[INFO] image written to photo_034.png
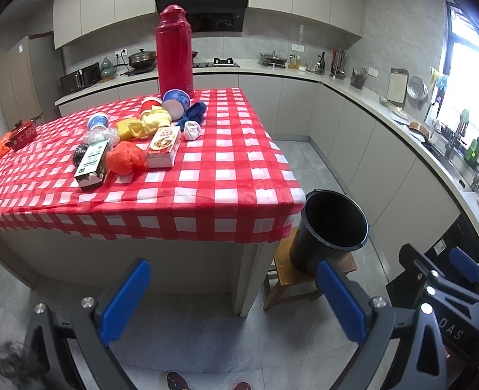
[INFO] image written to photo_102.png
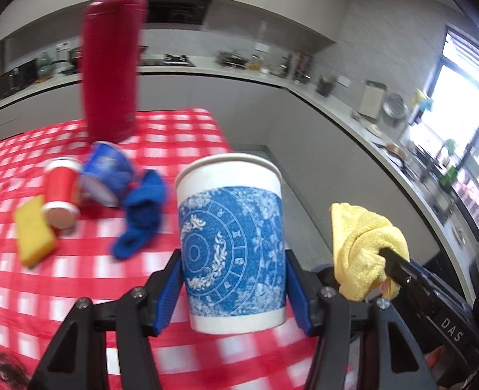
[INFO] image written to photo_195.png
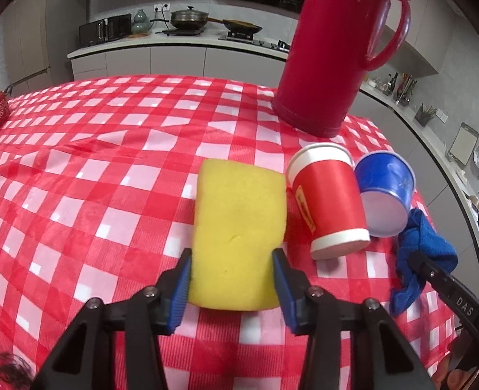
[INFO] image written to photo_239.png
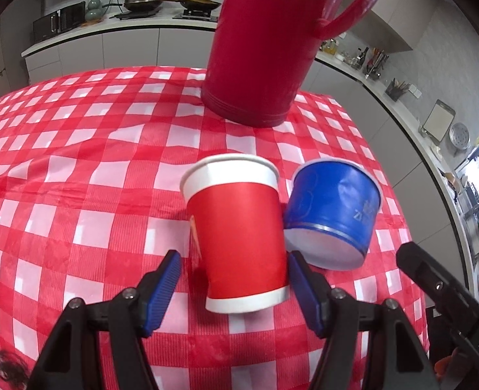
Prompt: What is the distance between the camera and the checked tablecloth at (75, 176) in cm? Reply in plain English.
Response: The checked tablecloth at (75, 176) has a depth from the camera of 14.0 centimetres.

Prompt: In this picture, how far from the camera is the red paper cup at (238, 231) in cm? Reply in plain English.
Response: In this image, the depth of the red paper cup at (238, 231) is roughly 9.6 centimetres.

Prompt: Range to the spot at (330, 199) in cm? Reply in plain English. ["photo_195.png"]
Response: The z-distance from the camera to the spot at (330, 199) is 13.5 centimetres.

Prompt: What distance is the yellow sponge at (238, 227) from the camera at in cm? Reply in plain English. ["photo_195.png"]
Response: Relative to the camera, the yellow sponge at (238, 227) sits at a depth of 11.4 centimetres.

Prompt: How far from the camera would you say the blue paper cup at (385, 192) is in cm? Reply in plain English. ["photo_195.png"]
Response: The depth at the blue paper cup at (385, 192) is 14.1 centimetres.

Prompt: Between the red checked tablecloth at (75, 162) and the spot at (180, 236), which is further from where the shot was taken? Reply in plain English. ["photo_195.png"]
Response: Of the spot at (180, 236) and the red checked tablecloth at (75, 162), the more distant from the viewpoint is the red checked tablecloth at (75, 162).

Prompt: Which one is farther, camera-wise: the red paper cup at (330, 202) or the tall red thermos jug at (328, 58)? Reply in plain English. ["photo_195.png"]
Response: Out of the red paper cup at (330, 202) and the tall red thermos jug at (328, 58), the one further from the camera is the tall red thermos jug.

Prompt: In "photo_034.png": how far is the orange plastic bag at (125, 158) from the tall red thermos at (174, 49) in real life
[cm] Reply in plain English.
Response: The distance from the tall red thermos at (174, 49) to the orange plastic bag at (125, 158) is 46.8 centimetres.

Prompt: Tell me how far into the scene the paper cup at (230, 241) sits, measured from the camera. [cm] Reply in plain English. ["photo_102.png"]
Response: The depth at the paper cup at (230, 241) is 8.3 centimetres.

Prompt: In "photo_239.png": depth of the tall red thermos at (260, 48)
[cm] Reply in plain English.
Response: The range from the camera to the tall red thermos at (260, 48) is 16.3 centimetres.

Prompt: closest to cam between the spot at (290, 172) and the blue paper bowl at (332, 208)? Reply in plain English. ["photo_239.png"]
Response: The spot at (290, 172) and the blue paper bowl at (332, 208) differ in depth, and the closer of them is the blue paper bowl at (332, 208).

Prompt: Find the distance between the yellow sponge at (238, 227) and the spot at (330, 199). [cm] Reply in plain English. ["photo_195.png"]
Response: Between the yellow sponge at (238, 227) and the spot at (330, 199), the distance is 7.3 centimetres.

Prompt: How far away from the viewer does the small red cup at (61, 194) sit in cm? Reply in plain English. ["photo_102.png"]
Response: The depth at the small red cup at (61, 194) is 17.5 centimetres.

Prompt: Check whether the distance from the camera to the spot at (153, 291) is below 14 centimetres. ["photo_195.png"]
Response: yes

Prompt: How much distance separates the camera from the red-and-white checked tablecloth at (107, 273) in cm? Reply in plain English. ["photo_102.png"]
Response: Relative to the camera, the red-and-white checked tablecloth at (107, 273) sits at a depth of 17.8 centimetres.

